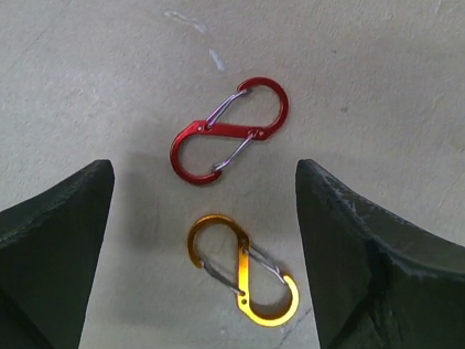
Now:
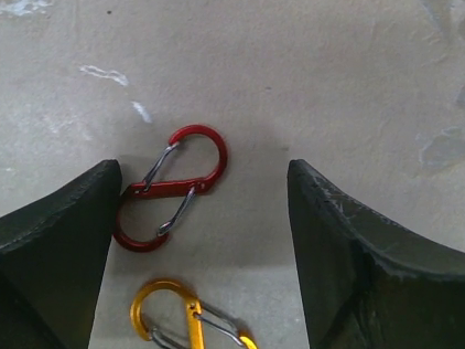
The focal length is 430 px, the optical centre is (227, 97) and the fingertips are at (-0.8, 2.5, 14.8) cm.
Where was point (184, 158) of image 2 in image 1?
[248, 106]
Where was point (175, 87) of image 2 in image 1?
[249, 40]
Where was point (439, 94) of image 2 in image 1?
out of view
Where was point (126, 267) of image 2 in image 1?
[184, 198]
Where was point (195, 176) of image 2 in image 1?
[255, 124]
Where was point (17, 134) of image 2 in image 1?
[101, 65]
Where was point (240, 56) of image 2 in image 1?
[312, 19]
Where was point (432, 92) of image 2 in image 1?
out of view
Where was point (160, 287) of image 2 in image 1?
[214, 221]
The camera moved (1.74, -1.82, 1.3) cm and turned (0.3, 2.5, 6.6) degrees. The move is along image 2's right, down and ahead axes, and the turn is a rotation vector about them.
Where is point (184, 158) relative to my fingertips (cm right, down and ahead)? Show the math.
Same point in image 1: (248, 106)
Lens distortion: small
Without the rotation = (248, 106) rotated by (-0.3, -2.5, -6.6) degrees = (230, 107)
Disparity in y = 107 - 158 = -51 px
Pixels from centre = 107 - 97 = 10 px
Depth = (focal length * move down - pixels from centre * move ahead) / disparity = (430 * (-1.82) - 10 * 1.3) / (-51) = (-782.6 - 13) / (-51) = -795.6 / (-51) = 15.6 cm
Right of the camera = (x - centre x) * depth / focal length = (184 - 227) * 15.6 / 430 = -1.6 cm
Down from the camera = (y - centre y) * depth / focal length = (158 - 97) * 15.6 / 430 = 2.2 cm
Offset = (right, down, depth) - fingertips = (-1.6, 2.2, 15.6) - (-0.8, 2.5, 14.8) = (-0.8, -0.3, 0.8) cm
Between the fingers? maybe
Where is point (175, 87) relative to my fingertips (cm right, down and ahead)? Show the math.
Same point in image 1: (249, 40)
Lens distortion: small
Without the rotation = (249, 40) rotated by (-0.3, -2.5, -6.6) degrees = (224, 41)
Disparity in x = 224 - 175 = 49 px
Pixels from centre = 224 - 227 = -3 px
Depth = (focal length * move right - pixels from centre * move ahead) / disparity = (430 * 1.74 - (-3) * 1.3) / 49 = (748.2 - (-3.9)) / 49 = 752.1 / 49 = 15.3 cm
Right of the camera = (x - centre x) * depth / focal length = (175 - 227) * 15.3 / 430 = -1.9 cm
Down from the camera = (y - centre y) * depth / focal length = (87 - 97) * 15.3 / 430 = -0.4 cm
Offset = (right, down, depth) - fingertips = (-1.9, -0.4, 15.3) - (-0.8, 2.5, 14.8) = (-1.1, -2.9, 0.5) cm
Between the fingers? no
